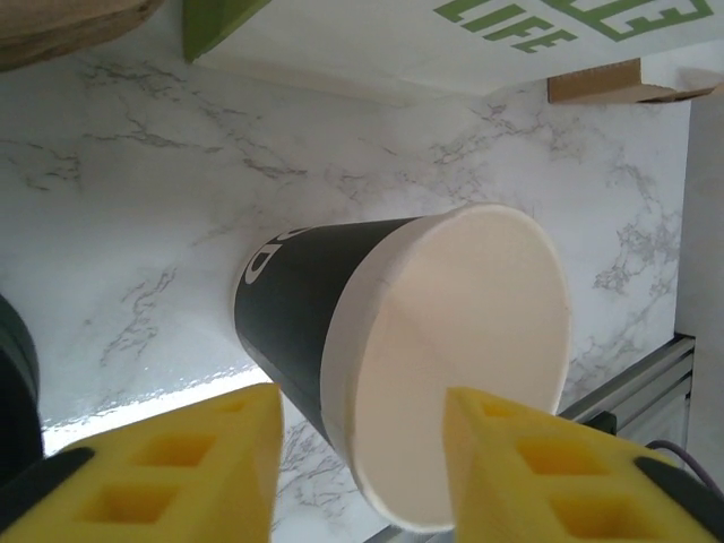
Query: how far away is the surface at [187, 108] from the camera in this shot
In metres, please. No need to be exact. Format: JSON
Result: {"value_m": 0.17}
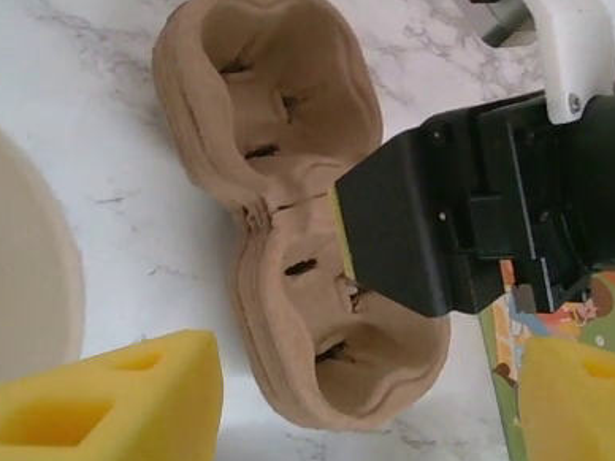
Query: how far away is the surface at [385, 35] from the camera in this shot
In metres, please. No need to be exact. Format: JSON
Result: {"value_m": 0.45}
